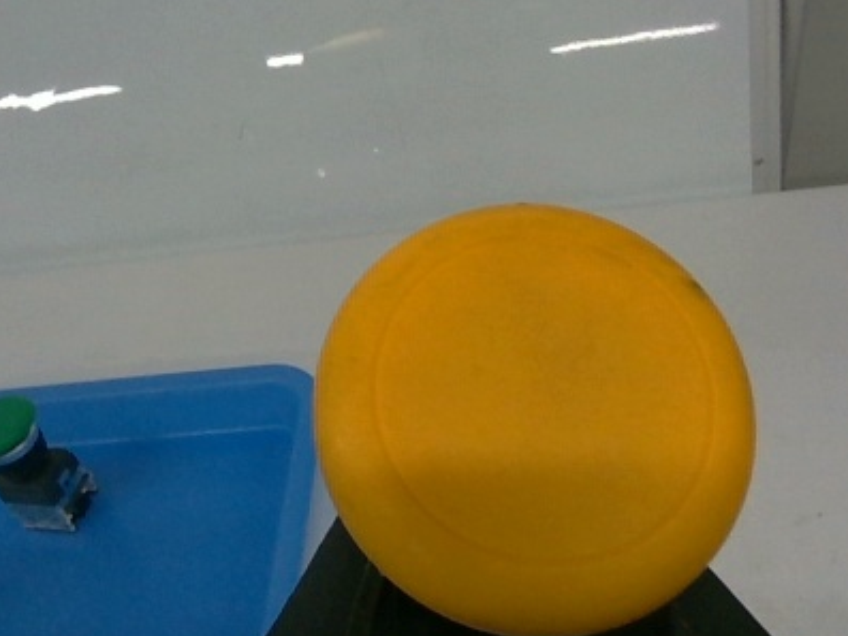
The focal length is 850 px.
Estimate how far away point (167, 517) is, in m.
0.451
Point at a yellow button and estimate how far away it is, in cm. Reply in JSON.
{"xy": [537, 400], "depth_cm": 7.0}
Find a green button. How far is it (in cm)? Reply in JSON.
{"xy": [1, 425], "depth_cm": 41.9}
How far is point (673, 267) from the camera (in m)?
0.076
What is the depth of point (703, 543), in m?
0.068
